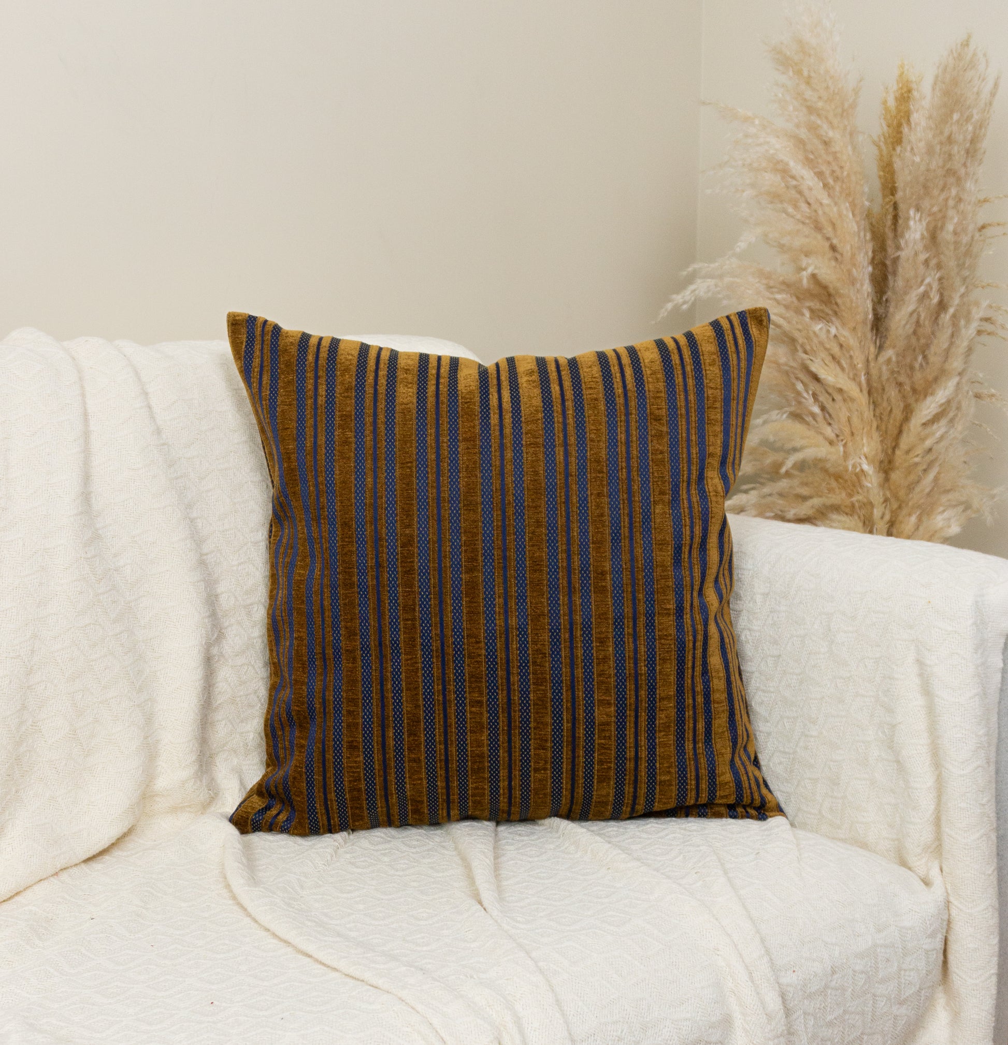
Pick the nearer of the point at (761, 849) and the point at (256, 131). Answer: point at (761, 849)
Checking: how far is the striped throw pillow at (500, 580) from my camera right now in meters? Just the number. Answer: 1.28
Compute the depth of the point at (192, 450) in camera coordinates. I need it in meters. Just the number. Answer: 1.43
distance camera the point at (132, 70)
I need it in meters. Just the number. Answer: 1.61
